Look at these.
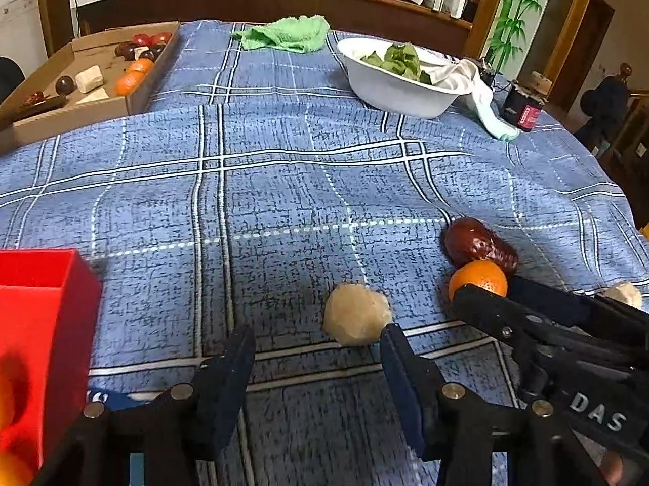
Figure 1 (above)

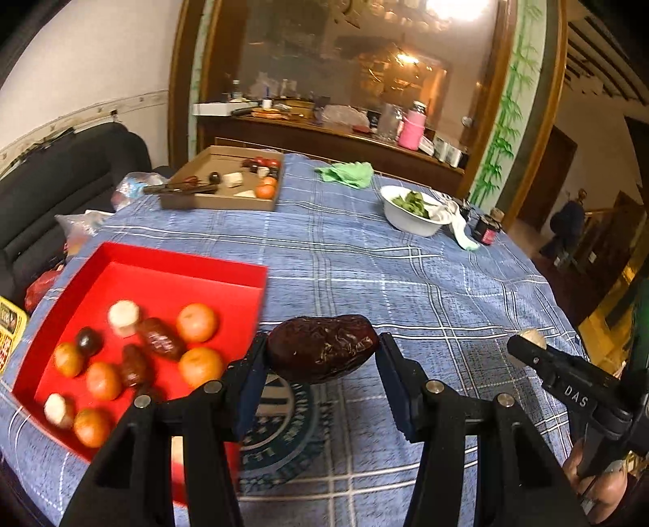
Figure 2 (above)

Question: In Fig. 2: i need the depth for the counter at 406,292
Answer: 12.4 inches

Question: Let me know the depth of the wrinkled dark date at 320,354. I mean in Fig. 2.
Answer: 3.8 inches

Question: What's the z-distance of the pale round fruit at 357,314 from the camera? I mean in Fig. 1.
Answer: 5.3 inches

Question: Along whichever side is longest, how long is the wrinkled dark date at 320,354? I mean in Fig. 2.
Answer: 1.9 inches

